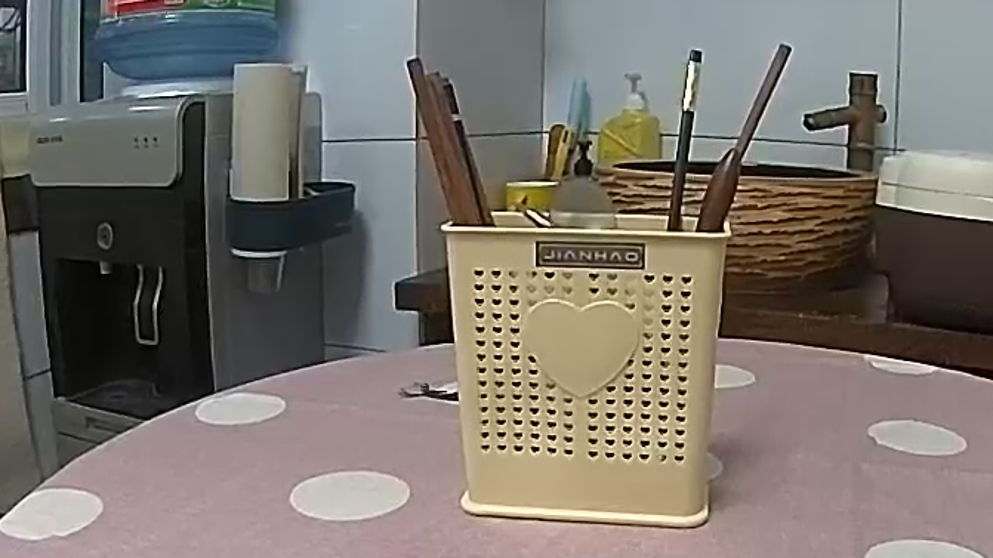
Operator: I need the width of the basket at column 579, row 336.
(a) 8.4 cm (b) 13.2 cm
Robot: (b) 13.2 cm
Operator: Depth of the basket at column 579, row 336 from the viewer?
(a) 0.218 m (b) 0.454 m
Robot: (b) 0.454 m
